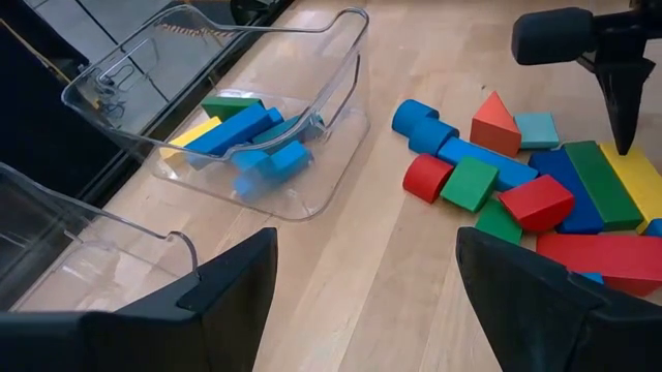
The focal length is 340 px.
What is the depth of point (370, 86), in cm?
38.3
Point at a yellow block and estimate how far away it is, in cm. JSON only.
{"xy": [639, 177], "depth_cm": 23.4}
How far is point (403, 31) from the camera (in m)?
0.436
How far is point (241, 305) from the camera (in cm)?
7.8
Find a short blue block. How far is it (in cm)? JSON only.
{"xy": [412, 112], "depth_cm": 31.1}
